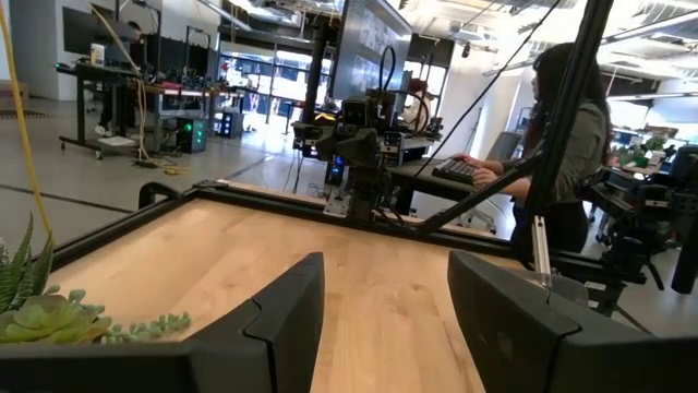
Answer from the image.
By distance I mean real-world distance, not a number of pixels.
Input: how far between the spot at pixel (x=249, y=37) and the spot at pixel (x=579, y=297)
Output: Somewhere around 6.1 m.
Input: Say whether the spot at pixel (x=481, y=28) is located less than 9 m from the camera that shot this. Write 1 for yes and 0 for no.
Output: 1
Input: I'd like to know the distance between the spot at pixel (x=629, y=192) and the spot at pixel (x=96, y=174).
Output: I get 4.1 m.
